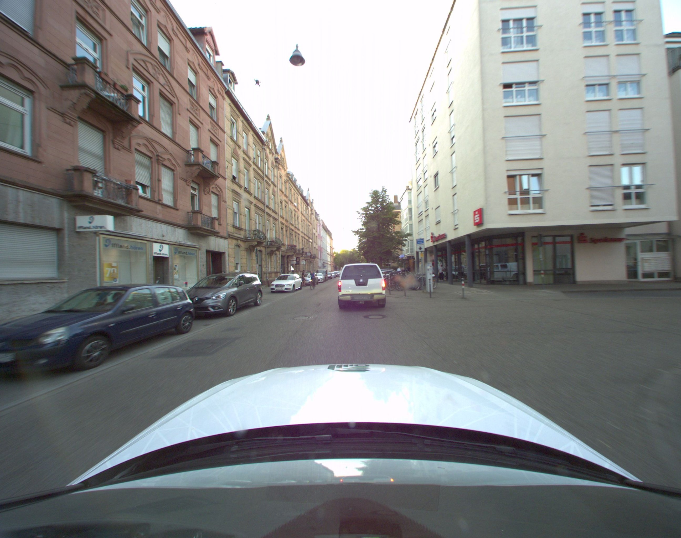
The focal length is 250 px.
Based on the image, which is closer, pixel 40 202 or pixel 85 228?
pixel 40 202

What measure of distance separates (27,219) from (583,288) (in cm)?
2261

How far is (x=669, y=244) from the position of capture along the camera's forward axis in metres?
15.3

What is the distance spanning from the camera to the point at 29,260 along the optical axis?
24.8ft

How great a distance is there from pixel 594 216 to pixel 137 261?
2207 cm

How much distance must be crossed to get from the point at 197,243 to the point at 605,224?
22800 millimetres

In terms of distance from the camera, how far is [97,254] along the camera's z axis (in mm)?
9311

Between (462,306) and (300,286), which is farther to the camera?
(300,286)

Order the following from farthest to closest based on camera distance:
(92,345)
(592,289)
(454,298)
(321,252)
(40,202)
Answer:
1. (321,252)
2. (592,289)
3. (454,298)
4. (40,202)
5. (92,345)

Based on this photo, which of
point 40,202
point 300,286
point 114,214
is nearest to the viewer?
point 40,202

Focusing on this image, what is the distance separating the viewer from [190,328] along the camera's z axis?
7.24 meters

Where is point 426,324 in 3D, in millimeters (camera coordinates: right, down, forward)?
(2136, 1481, 6733)

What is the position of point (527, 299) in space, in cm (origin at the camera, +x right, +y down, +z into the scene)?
(811, 139, 1131)

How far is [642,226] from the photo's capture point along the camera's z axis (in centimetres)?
1537

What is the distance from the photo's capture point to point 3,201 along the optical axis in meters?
6.79

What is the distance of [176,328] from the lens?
6856 mm

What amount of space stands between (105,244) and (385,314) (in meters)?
10.7

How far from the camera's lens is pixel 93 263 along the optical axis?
915 centimetres

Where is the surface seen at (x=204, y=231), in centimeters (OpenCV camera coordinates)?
(-830, -211, 1496)

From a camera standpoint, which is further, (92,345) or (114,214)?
(114,214)

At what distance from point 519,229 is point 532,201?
211cm

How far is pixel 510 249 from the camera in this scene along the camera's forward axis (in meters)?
15.8

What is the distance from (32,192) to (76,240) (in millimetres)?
1718
